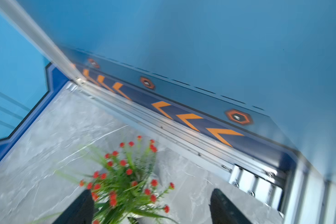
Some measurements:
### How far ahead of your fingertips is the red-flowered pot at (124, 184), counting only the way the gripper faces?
9.5 centimeters

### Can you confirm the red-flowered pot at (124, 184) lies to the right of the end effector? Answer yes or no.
no

